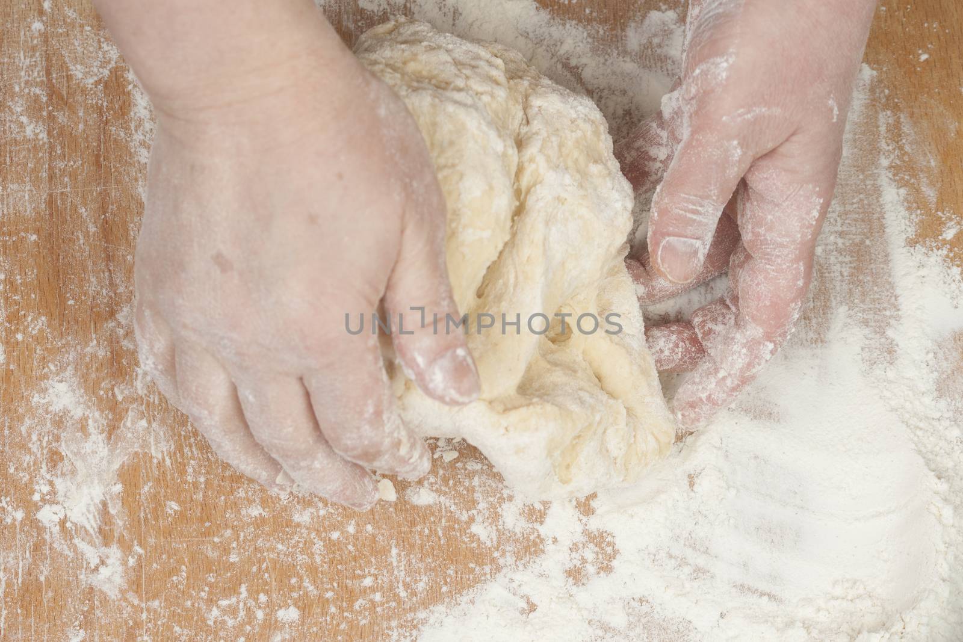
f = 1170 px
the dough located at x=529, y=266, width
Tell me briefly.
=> I'd estimate 102mm.
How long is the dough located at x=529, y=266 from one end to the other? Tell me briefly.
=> I'd guess 175mm.
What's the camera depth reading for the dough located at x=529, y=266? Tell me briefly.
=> The depth is 433mm.
